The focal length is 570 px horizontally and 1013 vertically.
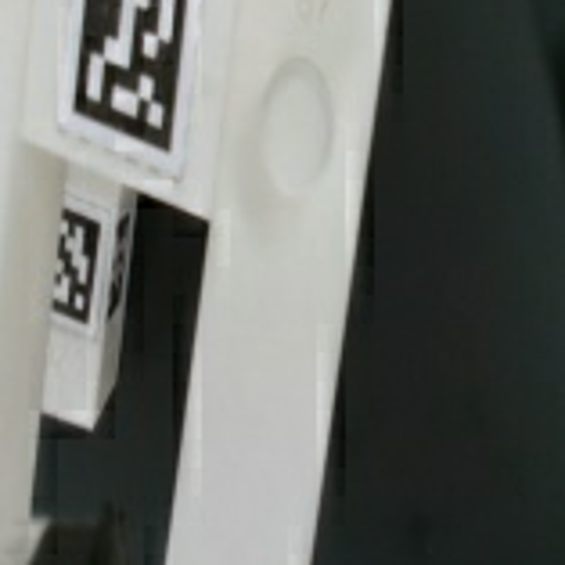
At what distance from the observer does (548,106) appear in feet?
0.690

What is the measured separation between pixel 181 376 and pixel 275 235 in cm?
11.6

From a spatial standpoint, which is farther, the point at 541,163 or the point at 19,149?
the point at 541,163

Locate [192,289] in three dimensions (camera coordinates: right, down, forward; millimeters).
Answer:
(-35, 2, 223)

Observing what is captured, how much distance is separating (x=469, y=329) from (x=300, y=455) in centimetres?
12.0

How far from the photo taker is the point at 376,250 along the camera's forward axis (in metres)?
0.219

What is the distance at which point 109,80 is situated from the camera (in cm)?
12.3

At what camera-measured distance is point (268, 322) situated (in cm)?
12.1

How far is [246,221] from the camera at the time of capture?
0.120m

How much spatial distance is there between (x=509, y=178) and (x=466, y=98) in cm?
2.4

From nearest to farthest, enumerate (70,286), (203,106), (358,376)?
(203,106), (70,286), (358,376)

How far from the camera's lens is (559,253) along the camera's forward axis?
0.709 feet

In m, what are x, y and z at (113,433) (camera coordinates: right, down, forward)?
(-0.066, 0.033, 0.229)

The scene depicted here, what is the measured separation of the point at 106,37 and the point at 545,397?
0.598ft

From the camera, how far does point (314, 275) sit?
0.392 feet

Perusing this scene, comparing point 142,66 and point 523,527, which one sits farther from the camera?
point 523,527

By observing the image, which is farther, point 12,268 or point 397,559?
point 397,559

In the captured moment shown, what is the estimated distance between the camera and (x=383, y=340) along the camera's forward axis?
0.729 feet

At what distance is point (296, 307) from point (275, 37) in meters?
0.032

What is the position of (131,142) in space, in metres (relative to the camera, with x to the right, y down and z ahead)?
(-0.032, -0.017, 0.124)

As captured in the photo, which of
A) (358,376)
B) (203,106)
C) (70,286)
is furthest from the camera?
(358,376)

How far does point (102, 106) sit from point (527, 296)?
166 millimetres

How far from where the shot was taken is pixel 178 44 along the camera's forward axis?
0.122m
